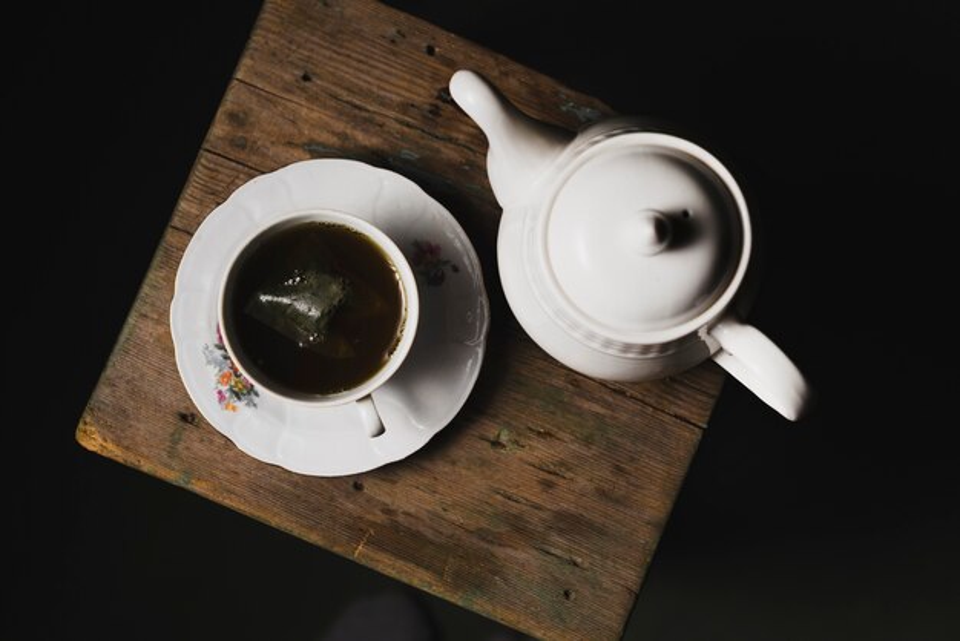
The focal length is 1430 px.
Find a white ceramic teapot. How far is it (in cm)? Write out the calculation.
Position in the image: (624, 249)
Edges: (450, 83), (799, 414)
Apparent size = √((799 − 450)² + (414 − 83)²) = 481 px
Actual size ≈ 20.4 cm
Depth = focal length × actual size ÷ apparent size = 1430 × 20.4 ÷ 481 = 60.6 cm
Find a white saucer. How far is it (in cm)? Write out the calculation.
Position in the image: (416, 378)
Edges: (223, 433), (450, 215)
Apparent size = √((450 − 223)² + (433 − 215)²) = 315 px
Actual size ≈ 16.0 cm
Depth = focal length × actual size ÷ apparent size = 1430 × 16.0 ÷ 315 = 72.6 cm
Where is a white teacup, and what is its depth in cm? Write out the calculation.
Position in the image: (404, 324)
Edges: (221, 330), (416, 289)
Apparent size = √((416 − 221)² + (330 − 289)²) = 199 px
Actual size ≈ 9.4 cm
Depth = focal length × actual size ÷ apparent size = 1430 × 9.4 ÷ 199 = 67.5 cm
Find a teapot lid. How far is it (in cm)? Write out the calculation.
Position in the image: (644, 235)
Edges: (568, 308), (720, 163)
Apparent size = √((720 − 568)² + (308 − 163)²) = 210 px
Actual size ≈ 8.8 cm
Depth = focal length × actual size ÷ apparent size = 1430 × 8.8 ÷ 210 = 59.9 cm
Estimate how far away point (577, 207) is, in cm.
60.1
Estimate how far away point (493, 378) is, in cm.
75.0
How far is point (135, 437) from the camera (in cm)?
75.0
